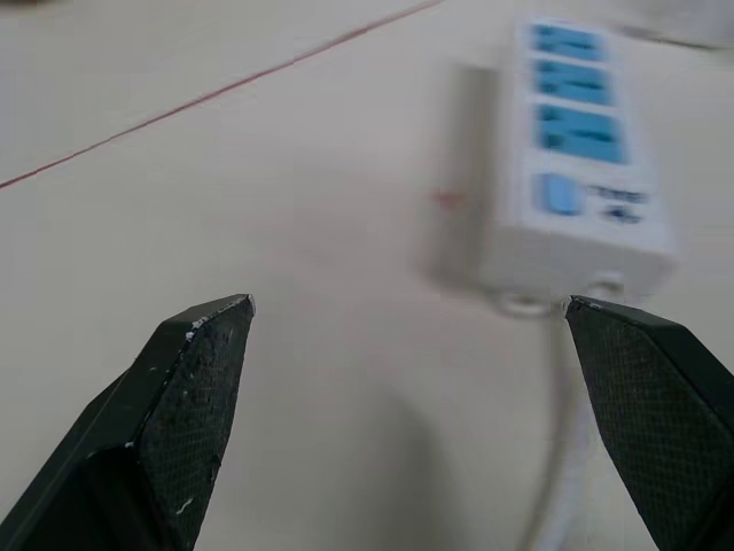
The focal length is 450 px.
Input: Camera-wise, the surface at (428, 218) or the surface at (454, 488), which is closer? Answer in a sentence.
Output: In the comparison between the surface at (428, 218) and the surface at (454, 488), the closer to the camera is the surface at (454, 488).
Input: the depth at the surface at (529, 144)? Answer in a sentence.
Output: The range from the camera to the surface at (529, 144) is 157 mm.
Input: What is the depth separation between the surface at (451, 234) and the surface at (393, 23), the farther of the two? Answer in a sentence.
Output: The camera's distance to the surface at (393, 23) is greater than its distance to the surface at (451, 234) by 108 mm.
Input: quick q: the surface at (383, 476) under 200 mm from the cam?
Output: Yep
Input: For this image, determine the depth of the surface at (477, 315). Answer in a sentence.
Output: In camera coordinates, the surface at (477, 315) has a depth of 149 mm.
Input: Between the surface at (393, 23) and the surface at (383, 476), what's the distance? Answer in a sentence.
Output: Measured point to point, the surface at (393, 23) and the surface at (383, 476) are 268 mm apart.
